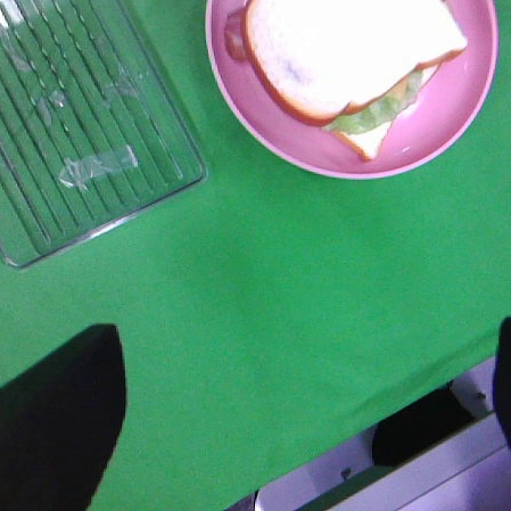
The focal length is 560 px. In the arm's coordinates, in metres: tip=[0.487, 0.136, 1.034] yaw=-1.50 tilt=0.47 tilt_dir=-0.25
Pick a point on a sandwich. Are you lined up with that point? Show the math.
Sandwich: pixel (341, 41)
Where the gripper would land: (235, 286)
Error right in the picture ≈ 0.063 m
Error up in the picture ≈ 0.168 m
Picture right, in the arm's axes = (cos(yaw), sin(yaw)) = (cos(-1.50), sin(-1.50)) = (0.071, -0.997)
Picture up, in the arm's axes = (-sin(yaw), cos(yaw)) = (0.997, 0.071)
Move = error right × picture right + error up × picture up = 0.063 × (0.071, -0.997) + 0.168 × (0.997, 0.071) = (0.172, -0.051) m
Target = tip + move = (0.487, 0.136) + (0.172, -0.051) = (0.659, 0.085) m
Distance to move = √(0.172² + (-0.051)²) = 0.179 m
Lined up (within 0.02 m)? 0.179 ≥ 0.02, so no
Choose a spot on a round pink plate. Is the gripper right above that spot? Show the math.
Round pink plate: pixel (448, 104)
Where the gripper would land: (235, 286)
Error right in the picture ≈ 0.156 m
Error up in the picture ≈ 0.141 m
Picture right, in the arm's axes = (cos(yaw), sin(yaw)) = (cos(-1.50), sin(-1.50)) = (0.071, -0.997)
Picture up, in the arm's axes = (-sin(yaw), cos(yaw)) = (0.997, 0.071)
Move = error right × picture right + error up × picture up = 0.156 × (0.071, -0.997) + 0.141 × (0.997, 0.071) = (0.152, -0.146) m
Target = tip + move = (0.487, 0.136) + (0.152, -0.146) = (0.639, -0.010) m
Distance to move = √(0.152² + (-0.146)²) = 0.211 m
Lined up (within 0.02 m)? 0.211 ≥ 0.02, so no
